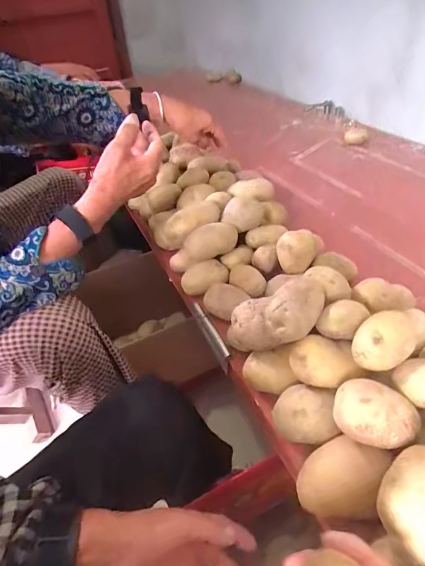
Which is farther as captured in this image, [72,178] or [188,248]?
[72,178]

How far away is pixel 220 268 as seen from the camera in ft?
1.706

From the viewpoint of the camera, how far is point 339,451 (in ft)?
1.003

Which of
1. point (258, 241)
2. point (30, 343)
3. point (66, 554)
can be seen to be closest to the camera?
point (66, 554)

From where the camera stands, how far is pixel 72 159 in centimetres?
106.6

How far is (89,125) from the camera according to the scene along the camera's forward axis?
651mm

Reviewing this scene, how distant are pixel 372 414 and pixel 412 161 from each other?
774 mm

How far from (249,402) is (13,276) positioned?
568 millimetres

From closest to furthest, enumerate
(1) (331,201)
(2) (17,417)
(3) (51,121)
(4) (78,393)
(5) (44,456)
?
(5) (44,456)
(4) (78,393)
(3) (51,121)
(1) (331,201)
(2) (17,417)

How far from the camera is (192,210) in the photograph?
54.1 centimetres

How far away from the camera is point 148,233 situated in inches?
28.90

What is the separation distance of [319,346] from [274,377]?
63mm

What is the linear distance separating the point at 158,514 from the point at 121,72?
185.7 centimetres

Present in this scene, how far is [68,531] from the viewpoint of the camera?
0.292m

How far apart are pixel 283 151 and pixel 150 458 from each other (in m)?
0.945

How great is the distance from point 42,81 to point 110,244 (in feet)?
1.775

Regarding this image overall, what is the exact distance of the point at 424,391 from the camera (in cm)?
28.8

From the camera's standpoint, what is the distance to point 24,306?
41.9 cm

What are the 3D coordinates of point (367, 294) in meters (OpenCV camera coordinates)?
(0.170, 0.012, 0.379)

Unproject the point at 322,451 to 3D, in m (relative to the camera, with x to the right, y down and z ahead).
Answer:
(0.100, 0.153, 0.312)

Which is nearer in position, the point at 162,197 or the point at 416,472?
the point at 416,472

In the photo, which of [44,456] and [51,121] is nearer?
[44,456]

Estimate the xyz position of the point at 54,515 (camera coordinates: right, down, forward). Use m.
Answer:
(-0.137, 0.201, 0.299)
